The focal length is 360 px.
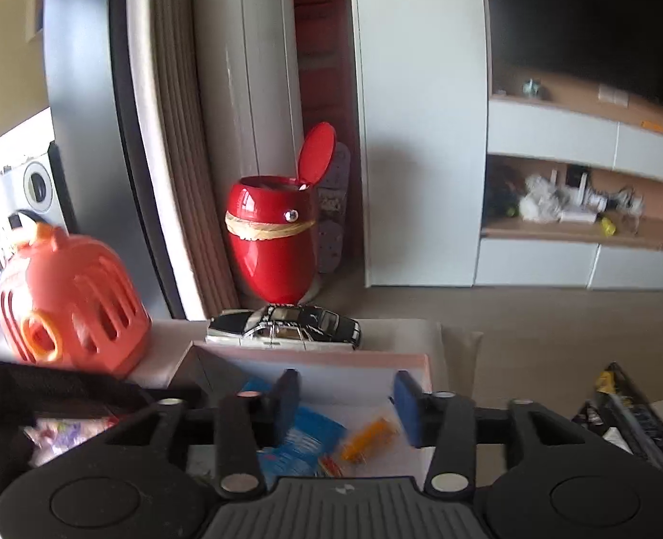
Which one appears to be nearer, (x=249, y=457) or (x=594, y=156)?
(x=249, y=457)

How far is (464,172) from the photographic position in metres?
1.189

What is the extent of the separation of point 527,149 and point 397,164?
19.45 inches

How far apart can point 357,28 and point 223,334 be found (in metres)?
1.118

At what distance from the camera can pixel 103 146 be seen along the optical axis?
0.843 metres

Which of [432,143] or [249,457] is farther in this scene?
[432,143]

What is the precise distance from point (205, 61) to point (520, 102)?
42.09 inches

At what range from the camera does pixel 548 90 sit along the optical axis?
1084mm

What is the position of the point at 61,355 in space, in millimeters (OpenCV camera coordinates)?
(-267, 78, 269)

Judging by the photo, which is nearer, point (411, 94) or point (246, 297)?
point (411, 94)

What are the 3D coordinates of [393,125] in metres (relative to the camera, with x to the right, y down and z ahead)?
(0.212, -0.502, 1.158)

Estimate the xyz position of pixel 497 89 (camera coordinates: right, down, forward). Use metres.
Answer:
(0.598, -0.676, 1.088)

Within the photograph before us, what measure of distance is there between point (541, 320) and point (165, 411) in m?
1.419

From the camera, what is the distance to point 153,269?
102.2 centimetres

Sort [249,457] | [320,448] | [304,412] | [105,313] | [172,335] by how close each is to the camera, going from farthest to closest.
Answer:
[172,335] > [105,313] > [304,412] > [320,448] > [249,457]

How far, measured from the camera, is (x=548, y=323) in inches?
46.57

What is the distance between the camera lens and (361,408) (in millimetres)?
276

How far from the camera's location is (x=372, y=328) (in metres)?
0.370

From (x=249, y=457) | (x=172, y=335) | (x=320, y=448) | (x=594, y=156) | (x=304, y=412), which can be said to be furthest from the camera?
(x=594, y=156)

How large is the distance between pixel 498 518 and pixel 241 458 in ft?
0.161

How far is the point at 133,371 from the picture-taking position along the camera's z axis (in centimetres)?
33.7

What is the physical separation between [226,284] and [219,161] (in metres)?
0.427

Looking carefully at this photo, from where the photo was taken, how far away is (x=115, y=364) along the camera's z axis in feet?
1.026
